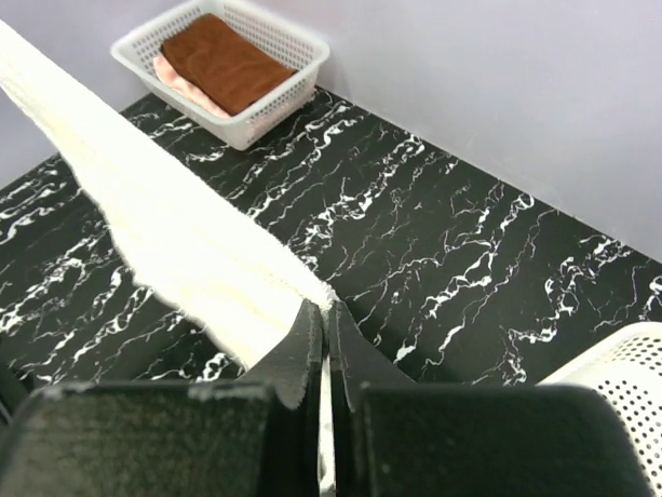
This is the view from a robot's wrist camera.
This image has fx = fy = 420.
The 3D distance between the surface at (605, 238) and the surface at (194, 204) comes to 66.2 cm.
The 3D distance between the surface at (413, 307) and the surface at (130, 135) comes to 47.5 cm.
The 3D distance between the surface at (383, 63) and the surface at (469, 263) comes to 36.0 cm.
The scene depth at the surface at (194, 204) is 17.0 cm.
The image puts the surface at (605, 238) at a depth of 63.6 cm.
